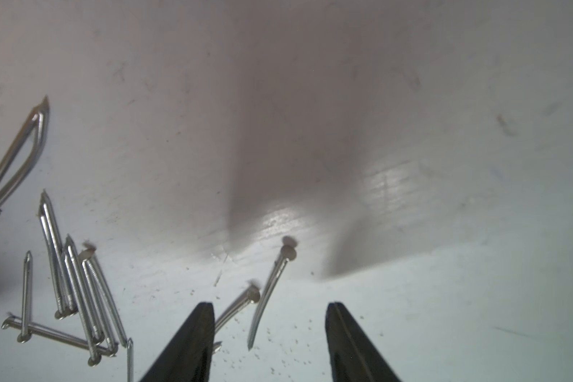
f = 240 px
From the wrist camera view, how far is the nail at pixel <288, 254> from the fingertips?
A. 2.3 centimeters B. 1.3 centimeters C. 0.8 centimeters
A. 2.3 centimeters
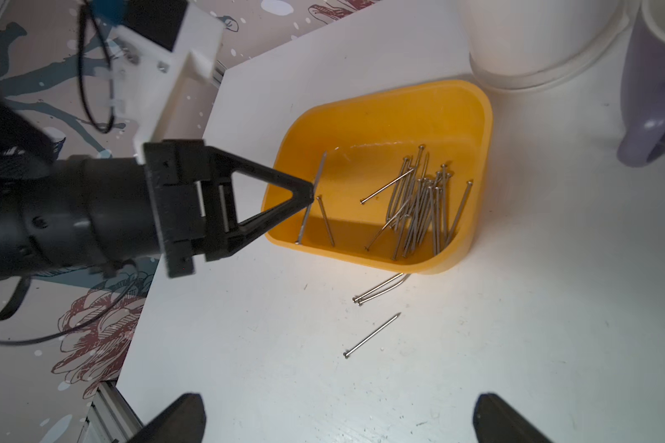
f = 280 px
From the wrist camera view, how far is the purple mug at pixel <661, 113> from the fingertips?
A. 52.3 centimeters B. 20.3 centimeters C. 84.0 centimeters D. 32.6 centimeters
B. 20.3 centimeters
